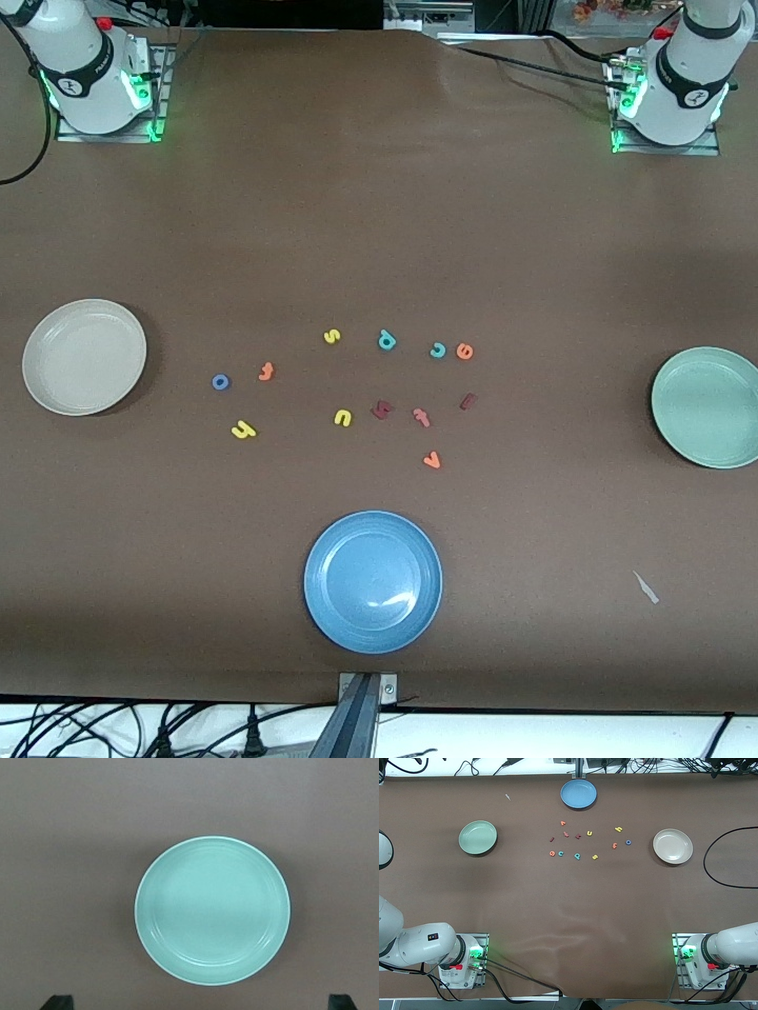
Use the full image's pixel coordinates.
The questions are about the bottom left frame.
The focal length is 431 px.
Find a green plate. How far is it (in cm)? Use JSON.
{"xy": [213, 910], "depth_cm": 56.4}
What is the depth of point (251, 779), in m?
0.550
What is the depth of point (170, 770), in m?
0.543
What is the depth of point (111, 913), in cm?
56.3
